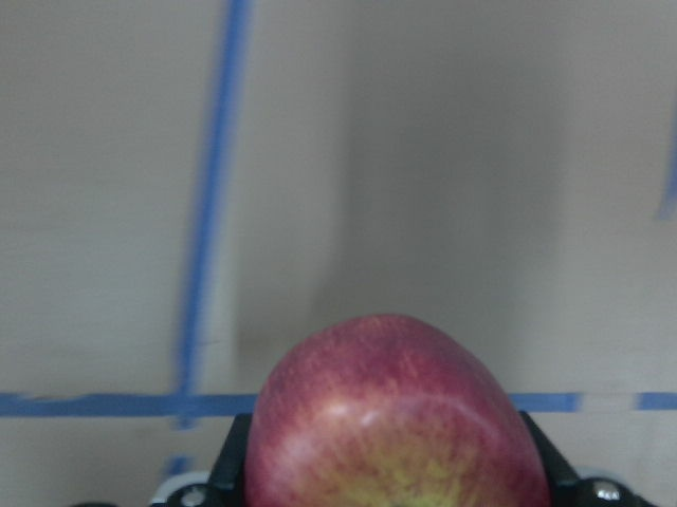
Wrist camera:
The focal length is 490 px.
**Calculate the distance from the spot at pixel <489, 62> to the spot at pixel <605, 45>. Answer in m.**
0.071 metres

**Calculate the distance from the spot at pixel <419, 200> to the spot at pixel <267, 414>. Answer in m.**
0.138 metres

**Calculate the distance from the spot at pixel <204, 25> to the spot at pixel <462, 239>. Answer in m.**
0.157 metres

